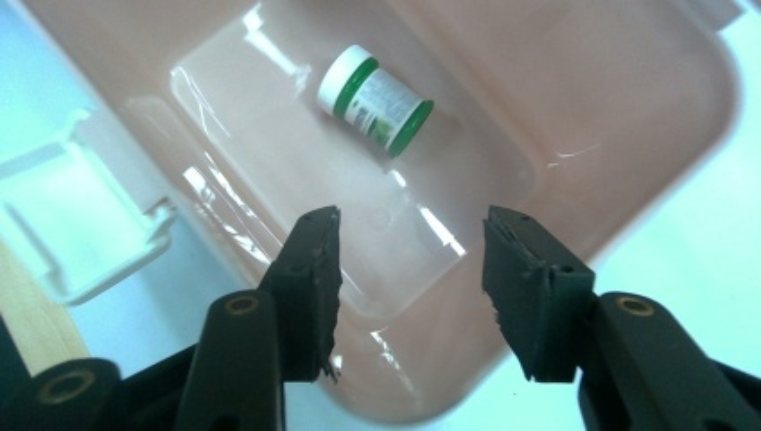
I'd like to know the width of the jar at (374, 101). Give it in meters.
0.034 meters

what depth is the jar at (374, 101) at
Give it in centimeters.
20.9 centimeters

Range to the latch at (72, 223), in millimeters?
228 millimeters

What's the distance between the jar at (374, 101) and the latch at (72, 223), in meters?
0.191 meters

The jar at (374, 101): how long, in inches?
2.3 inches

